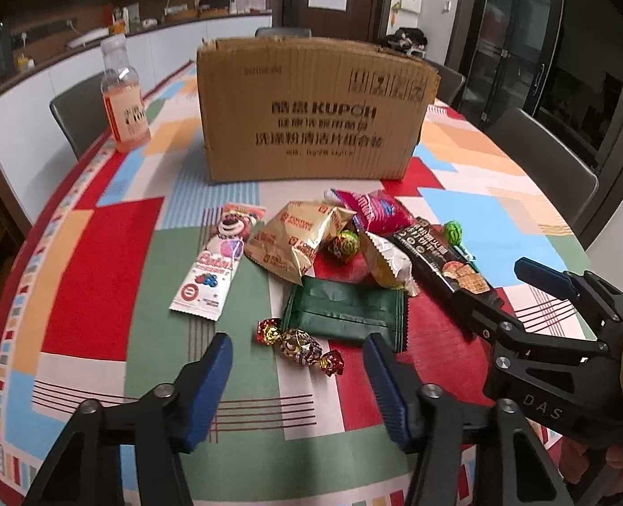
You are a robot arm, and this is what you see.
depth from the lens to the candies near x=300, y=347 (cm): 16.2
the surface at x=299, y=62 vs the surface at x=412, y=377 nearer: surface at x=412, y=377
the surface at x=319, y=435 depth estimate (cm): 14.0
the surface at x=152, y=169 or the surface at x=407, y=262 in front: surface at x=407, y=262
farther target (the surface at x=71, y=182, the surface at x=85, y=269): surface at x=71, y=182
